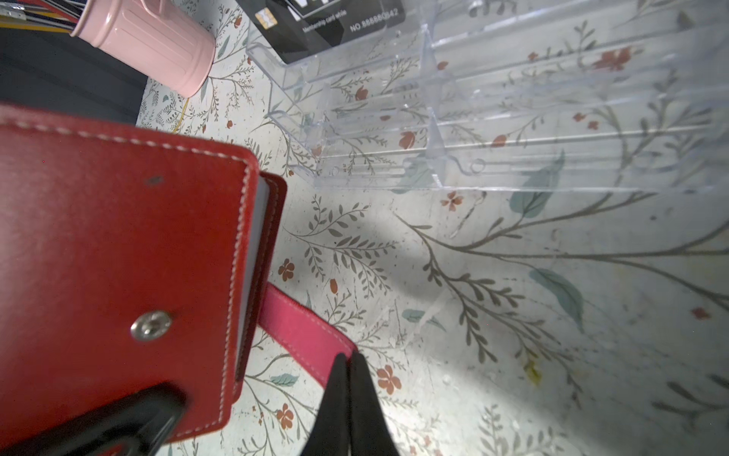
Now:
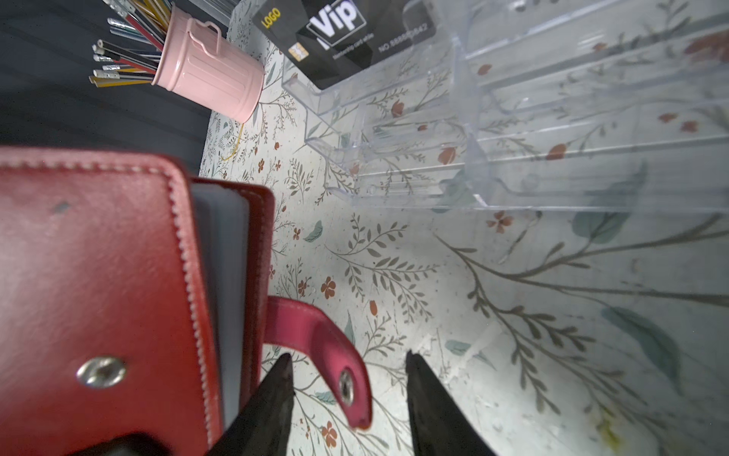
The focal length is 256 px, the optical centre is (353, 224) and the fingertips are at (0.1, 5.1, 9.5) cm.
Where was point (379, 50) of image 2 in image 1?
[350, 29]
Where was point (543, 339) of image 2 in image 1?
[485, 300]
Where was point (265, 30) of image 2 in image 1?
out of view
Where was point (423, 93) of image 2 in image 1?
[387, 82]
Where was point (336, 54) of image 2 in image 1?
[306, 27]
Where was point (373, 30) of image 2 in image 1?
[346, 7]
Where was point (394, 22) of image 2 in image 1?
[367, 2]
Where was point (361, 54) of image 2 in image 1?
[332, 31]
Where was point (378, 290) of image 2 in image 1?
[339, 269]
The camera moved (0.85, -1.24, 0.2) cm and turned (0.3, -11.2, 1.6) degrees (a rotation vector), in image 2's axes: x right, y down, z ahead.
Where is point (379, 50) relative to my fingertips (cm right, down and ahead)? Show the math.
Match in image 1: (350, 29)
Lens distortion: small
Without the rotation = (350, 29) rotated by (-0.3, 11.2, -1.6) degrees = (395, 28)
Disparity in y = 28 - 50 = -22 px
Pixels from centre = 28 - 224 = -196 px
Depth = (focal length × move down - pixels from centre × move ahead) / disparity = (256 × (-1.24) - (-196) × 0.2) / (-22) = (-317.44 - (-39.2)) / (-22) = -278.24 / (-22) = 12.6 cm
Right of the camera ≈ 1.3 cm
Down from the camera ≈ -8.0 cm
Offset = (right, down, depth) - fingertips = (1.3, -8.0, 12.6) - (0.1, 5.1, 9.5) = (1.2, -13.1, 3.1) cm
Between the fingers? no
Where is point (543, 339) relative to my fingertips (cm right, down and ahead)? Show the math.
Match in image 1: (485, 300)
Lens distortion: small
Without the rotation = (485, 300) rotated by (-0.3, 11.2, -1.6) degrees = (559, 307)
Disparity in y = 307 - 339 = -32 px
Pixels from centre = 307 - 224 = 83 px
Depth = (focal length × move down - pixels from centre × move ahead) / disparity = (256 × (-1.24) - 83 × 0.2) / (-32) = (-317.44 - 16.6) / (-32) = -334.04 / (-32) = 10.4 cm
Right of the camera ≈ 7.8 cm
Down from the camera ≈ 4.4 cm
Offset = (right, down, depth) - fingertips = (7.8, 4.4, 10.4) - (0.1, 5.1, 9.5) = (7.7, -0.7, 0.9) cm
Between the fingers? no
